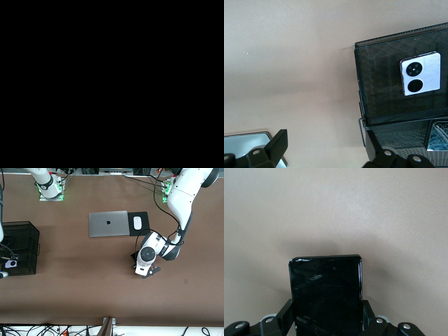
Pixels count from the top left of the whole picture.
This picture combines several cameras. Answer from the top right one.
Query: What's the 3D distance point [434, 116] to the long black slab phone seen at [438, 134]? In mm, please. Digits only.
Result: 66
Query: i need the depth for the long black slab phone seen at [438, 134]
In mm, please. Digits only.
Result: 275
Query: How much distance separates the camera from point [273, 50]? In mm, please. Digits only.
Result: 378
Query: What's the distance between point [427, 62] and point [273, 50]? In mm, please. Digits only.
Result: 381
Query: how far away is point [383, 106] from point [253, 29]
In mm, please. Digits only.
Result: 396
